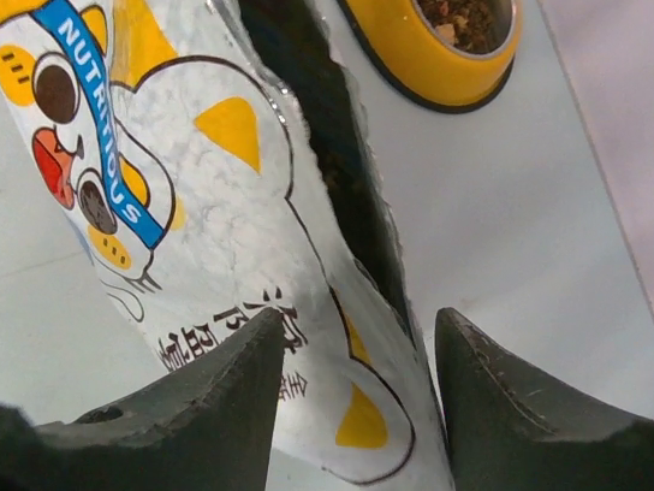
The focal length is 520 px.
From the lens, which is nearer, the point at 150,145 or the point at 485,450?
the point at 485,450

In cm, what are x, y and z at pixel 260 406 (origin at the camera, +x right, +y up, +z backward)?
(-1.5, -3.5, -11.4)

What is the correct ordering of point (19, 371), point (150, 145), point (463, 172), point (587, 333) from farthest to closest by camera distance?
point (587, 333)
point (463, 172)
point (19, 371)
point (150, 145)

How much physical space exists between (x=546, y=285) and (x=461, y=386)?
0.491 metres

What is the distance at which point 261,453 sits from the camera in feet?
0.383

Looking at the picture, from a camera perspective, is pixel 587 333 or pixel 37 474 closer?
pixel 37 474

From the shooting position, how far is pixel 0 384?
33.1 centimetres

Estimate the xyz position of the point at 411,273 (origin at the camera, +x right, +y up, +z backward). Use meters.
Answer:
(0.079, -0.026, -0.475)

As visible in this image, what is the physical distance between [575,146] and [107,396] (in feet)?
1.821

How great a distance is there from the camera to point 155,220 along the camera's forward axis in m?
0.180

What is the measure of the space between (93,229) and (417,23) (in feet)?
1.170

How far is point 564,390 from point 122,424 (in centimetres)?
6.7

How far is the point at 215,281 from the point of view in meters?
0.175

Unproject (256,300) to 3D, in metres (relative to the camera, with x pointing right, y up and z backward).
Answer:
(-0.022, -0.017, -0.166)

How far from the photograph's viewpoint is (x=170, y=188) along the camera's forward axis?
0.167 meters

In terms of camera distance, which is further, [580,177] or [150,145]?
[580,177]

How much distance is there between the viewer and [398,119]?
491 millimetres

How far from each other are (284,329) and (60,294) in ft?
0.854

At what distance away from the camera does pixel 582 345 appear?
0.563 meters

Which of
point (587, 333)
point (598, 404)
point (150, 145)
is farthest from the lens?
point (587, 333)

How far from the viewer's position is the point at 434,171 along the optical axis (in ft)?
1.646

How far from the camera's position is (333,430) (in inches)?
6.57

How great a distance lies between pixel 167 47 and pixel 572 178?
0.561 metres
